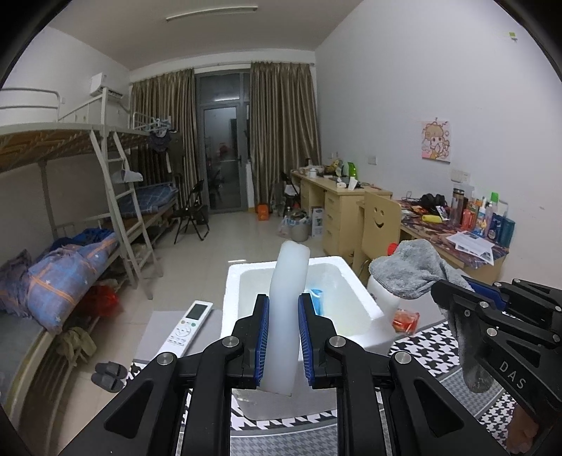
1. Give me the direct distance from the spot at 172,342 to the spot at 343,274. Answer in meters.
Best guess: 0.325 meters.
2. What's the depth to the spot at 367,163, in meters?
It's roughly 2.169 meters from the lens.
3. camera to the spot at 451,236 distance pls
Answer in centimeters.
About 81.4 centimeters.
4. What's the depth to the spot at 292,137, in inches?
I'd estimate 133.4 inches.
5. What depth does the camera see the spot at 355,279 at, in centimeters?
Somewhere near 28.0 centimeters.
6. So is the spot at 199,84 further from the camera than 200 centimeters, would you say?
Yep
